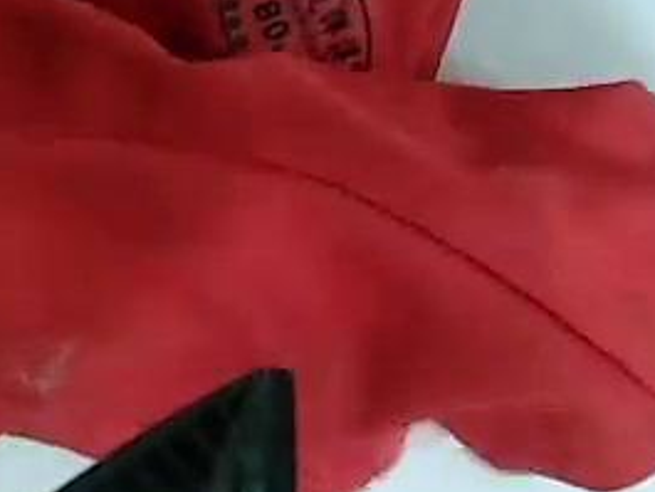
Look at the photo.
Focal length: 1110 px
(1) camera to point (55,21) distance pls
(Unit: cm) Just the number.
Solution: 15.7
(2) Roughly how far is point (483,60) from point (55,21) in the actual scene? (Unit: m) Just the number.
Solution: 0.071
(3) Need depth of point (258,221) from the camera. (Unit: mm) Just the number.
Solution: 157
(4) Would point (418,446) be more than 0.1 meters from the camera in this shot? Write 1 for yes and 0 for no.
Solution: 1
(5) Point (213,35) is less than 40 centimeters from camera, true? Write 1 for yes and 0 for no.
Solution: 1
